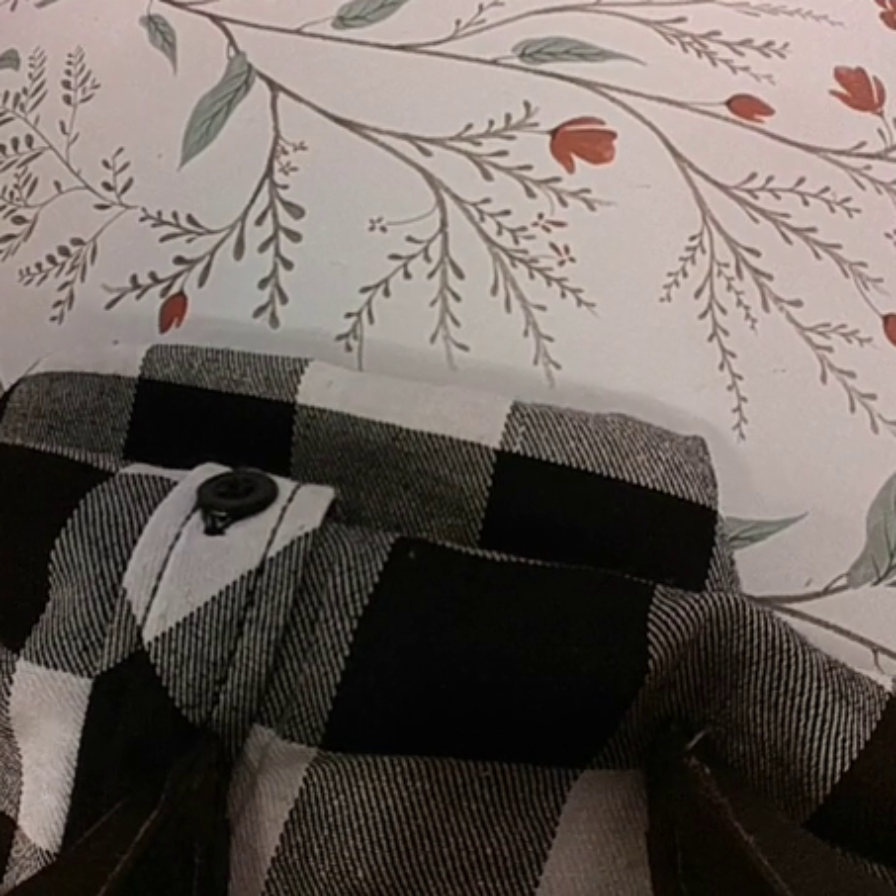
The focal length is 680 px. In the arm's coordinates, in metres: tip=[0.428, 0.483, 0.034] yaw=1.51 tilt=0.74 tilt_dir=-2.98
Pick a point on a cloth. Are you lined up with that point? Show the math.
Cloth: pixel (436, 657)
Spot straight below the gripper: (438, 763)
Gap right in the picture ≈ 0.003 m
Gap up in the picture ≈ 0.018 m
Picture right, in the arm's axes = (cos(yaw), sin(yaw)) = (cos(1.51), sin(1.51)) = (0.061, 0.998)
Picture up, in the arm's axes = (-sin(yaw), cos(yaw)) = (-0.998, 0.061)
Move = gap right × picture right + gap up × picture up = 0.003 × (0.061, 0.998) + 0.018 × (-0.998, 0.061) = (-0.018, 0.004) m
New position = tip + move = (0.428, 0.483) + (-0.018, 0.004) = (0.410, 0.487) m
Length of the move = √((-0.018)² + 0.004²) = 0.018 m
Lined up (within 0.02 m)? 0.018 < 0.02, so yes
